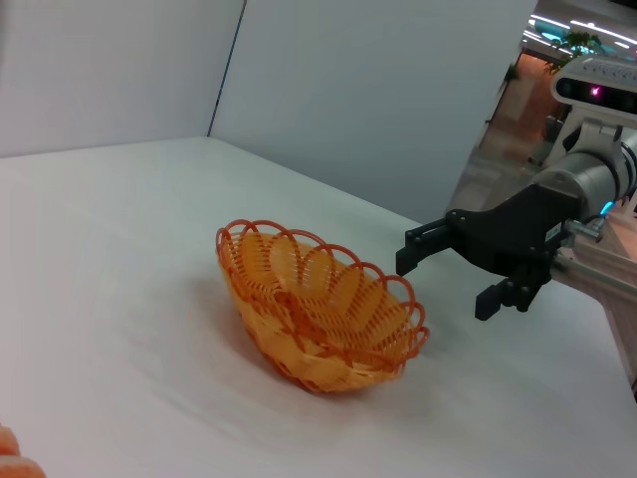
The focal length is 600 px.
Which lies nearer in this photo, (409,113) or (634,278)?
(409,113)

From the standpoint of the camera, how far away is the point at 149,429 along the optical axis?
288 millimetres

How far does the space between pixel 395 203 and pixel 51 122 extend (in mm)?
473

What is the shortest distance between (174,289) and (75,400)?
5.51 inches

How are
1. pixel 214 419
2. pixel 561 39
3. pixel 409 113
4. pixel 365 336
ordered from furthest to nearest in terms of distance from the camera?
pixel 561 39 → pixel 409 113 → pixel 365 336 → pixel 214 419

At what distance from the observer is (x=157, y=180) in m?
0.627

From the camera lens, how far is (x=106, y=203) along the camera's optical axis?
526mm

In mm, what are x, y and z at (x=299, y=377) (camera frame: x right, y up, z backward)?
(-7, -80, -355)

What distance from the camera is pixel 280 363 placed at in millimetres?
363

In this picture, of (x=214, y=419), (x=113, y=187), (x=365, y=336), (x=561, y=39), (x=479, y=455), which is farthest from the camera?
(x=561, y=39)

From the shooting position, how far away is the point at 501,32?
77.4cm

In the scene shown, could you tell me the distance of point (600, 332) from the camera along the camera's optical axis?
2.084ft

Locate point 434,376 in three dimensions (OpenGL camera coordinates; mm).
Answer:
(86, -95, -426)

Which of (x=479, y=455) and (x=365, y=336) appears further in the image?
(x=365, y=336)

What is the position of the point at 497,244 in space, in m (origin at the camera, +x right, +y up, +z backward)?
(0.129, -0.002, -0.425)

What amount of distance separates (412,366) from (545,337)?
0.202 meters

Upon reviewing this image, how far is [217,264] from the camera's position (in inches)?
19.04

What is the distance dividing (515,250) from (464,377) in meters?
0.099

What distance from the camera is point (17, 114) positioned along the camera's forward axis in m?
0.534

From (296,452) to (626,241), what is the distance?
391.9 cm

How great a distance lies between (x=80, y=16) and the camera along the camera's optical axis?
55.2 cm

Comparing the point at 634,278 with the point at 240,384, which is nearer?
the point at 240,384

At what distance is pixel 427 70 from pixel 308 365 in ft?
1.872
